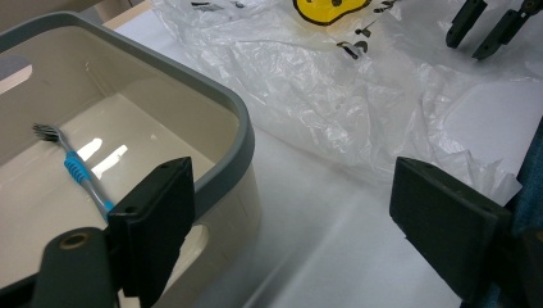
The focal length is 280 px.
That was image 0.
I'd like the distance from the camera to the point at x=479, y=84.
about 9.4 in
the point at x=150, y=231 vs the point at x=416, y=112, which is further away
the point at x=416, y=112
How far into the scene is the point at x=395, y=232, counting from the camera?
about 6.8 in
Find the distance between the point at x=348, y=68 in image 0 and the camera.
about 10.9 in
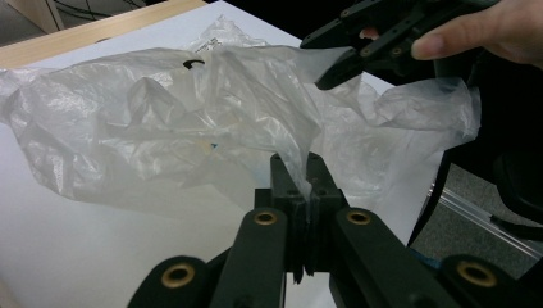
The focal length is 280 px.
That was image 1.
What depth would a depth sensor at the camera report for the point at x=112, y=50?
about 16.2 in
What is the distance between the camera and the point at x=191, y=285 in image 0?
about 5.9 in
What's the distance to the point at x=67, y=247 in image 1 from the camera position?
about 9.1 in
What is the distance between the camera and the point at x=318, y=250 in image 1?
about 3.2 in
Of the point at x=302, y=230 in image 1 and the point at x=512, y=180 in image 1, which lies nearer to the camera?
the point at x=302, y=230 in image 1
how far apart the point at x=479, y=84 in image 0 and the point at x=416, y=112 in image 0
about 2.6 in
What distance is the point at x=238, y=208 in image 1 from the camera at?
about 11.0 in
